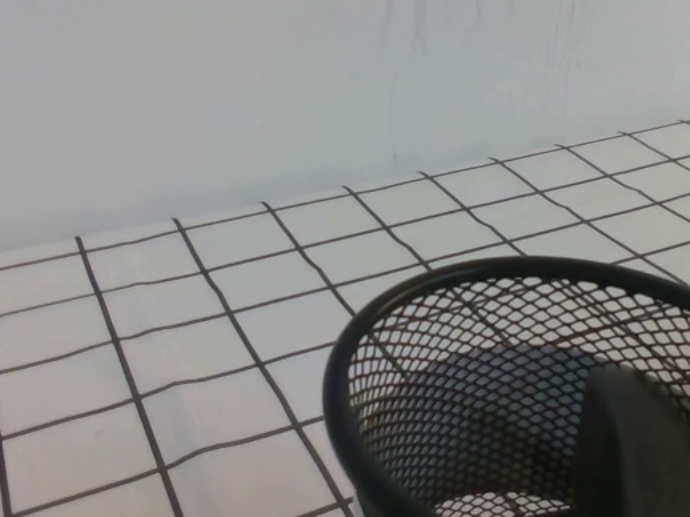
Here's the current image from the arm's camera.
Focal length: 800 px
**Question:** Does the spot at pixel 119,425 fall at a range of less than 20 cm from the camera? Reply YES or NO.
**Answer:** NO.

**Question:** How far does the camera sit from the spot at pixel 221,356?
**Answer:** 33.1 cm.

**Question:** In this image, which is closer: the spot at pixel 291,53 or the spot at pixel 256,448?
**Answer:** The spot at pixel 256,448.

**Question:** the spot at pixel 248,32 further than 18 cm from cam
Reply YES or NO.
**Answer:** YES.

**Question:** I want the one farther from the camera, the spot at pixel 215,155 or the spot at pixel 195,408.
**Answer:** The spot at pixel 215,155.

